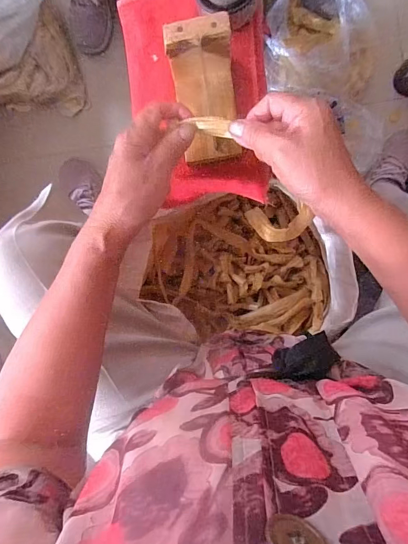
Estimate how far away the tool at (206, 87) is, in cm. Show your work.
Edges: (194, 17), (211, 161)
True size across the view ≈ 13.9 cm
Size in the image = √((211 − 194)² + (161 − 17)²) = 145 px
Focal length ≈ 370 px
Depth = focal length × true size ÷ size in the image = 370 × 13.9 ÷ 145 = 35.5 cm
